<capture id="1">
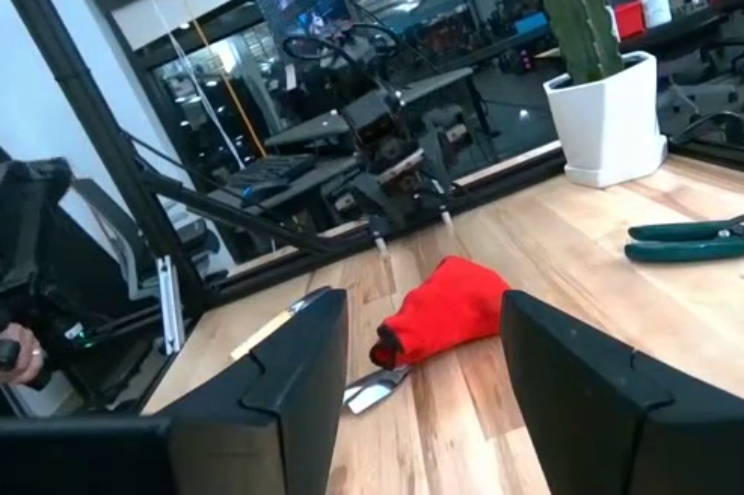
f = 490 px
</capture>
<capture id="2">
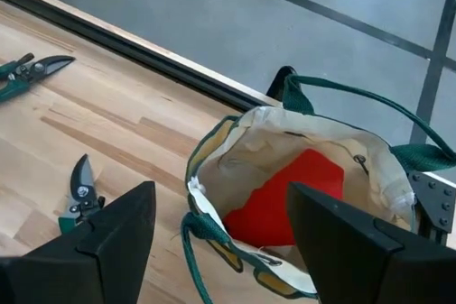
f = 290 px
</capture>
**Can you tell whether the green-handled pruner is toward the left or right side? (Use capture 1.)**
right

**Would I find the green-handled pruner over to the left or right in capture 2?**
left

